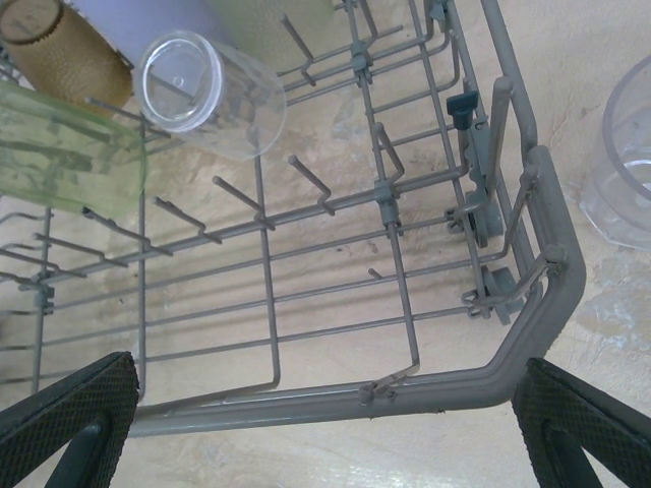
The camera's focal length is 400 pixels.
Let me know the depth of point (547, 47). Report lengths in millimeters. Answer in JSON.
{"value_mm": 279}
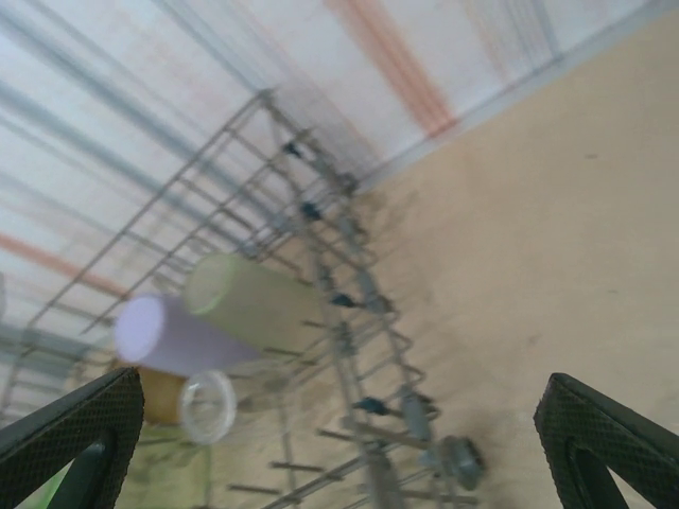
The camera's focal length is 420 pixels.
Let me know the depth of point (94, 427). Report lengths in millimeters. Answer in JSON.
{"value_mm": 79}
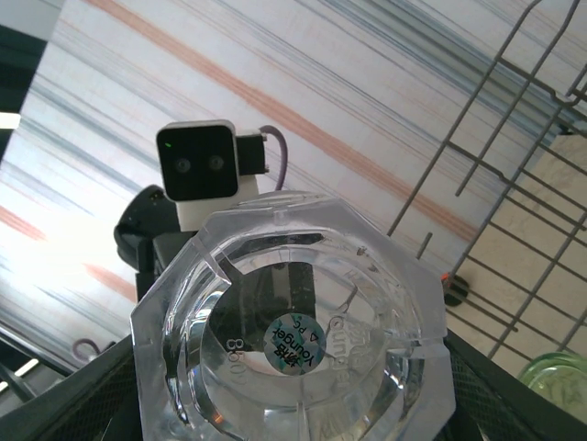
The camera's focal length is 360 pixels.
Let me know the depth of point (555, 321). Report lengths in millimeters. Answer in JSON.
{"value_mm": 420}
